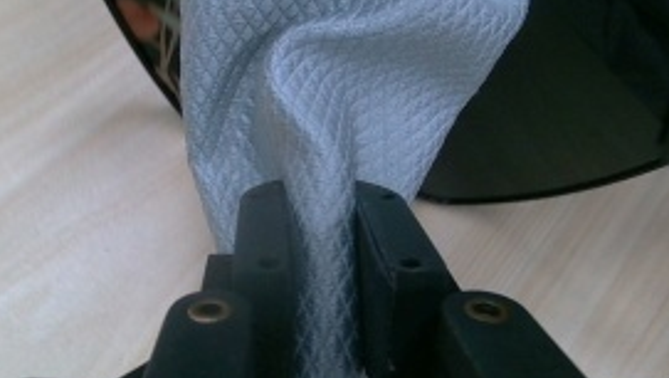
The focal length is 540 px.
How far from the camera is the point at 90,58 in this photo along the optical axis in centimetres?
19.0

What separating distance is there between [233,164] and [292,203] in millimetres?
17

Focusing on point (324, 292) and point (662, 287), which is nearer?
point (324, 292)

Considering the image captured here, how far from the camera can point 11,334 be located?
0.514 feet

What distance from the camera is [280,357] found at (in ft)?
0.248

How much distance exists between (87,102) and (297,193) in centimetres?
12.7

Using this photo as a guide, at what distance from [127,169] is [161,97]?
3.1 centimetres

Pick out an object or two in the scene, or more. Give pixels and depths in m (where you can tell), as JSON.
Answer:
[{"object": "plate", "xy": [546, 129]}, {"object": "cloth", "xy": [334, 45], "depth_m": 0.095}]

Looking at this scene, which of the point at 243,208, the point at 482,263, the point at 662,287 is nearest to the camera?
the point at 243,208

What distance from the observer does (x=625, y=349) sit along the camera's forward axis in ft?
0.745

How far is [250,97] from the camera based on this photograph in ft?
0.328

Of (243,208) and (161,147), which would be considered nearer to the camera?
(243,208)

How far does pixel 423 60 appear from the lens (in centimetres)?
10.3

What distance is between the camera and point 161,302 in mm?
175

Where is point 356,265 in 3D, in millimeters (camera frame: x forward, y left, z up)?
(95, -4, -13)

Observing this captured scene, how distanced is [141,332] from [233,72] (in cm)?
10.8

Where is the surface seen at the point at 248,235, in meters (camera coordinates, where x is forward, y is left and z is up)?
(0.084, 0.014, -0.007)

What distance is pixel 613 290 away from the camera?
233 mm
